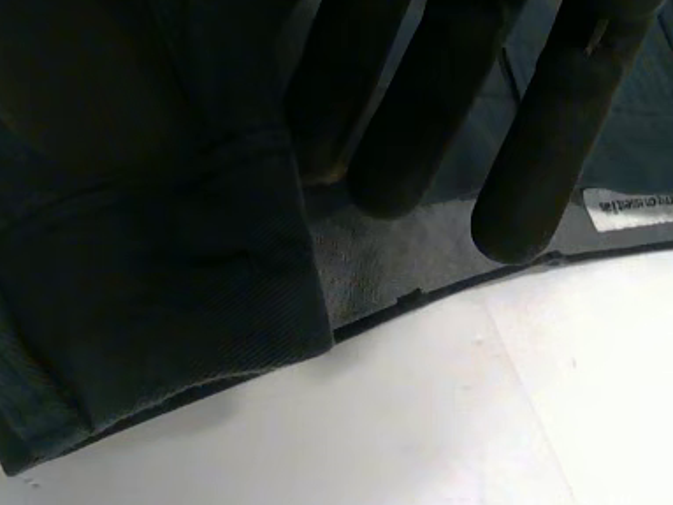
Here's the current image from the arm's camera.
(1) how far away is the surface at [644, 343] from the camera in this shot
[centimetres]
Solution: It's roughly 25.7 centimetres from the lens.
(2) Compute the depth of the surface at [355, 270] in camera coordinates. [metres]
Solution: About 0.192 metres.
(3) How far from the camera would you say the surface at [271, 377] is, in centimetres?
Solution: 17.1 centimetres.
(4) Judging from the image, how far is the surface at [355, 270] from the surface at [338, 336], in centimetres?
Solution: ~2.0 centimetres
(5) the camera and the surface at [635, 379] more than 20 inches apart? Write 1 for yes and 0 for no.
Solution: 0
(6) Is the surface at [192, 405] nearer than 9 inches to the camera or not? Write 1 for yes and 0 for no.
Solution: 1
